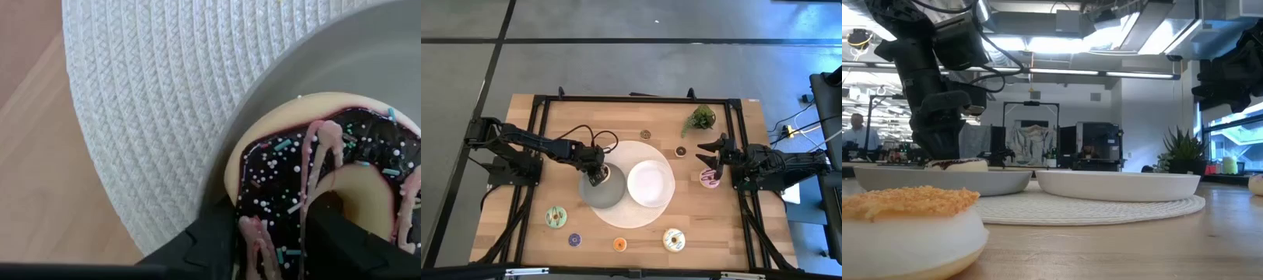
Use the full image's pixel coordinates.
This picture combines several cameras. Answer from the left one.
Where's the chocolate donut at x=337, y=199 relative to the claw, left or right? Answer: right
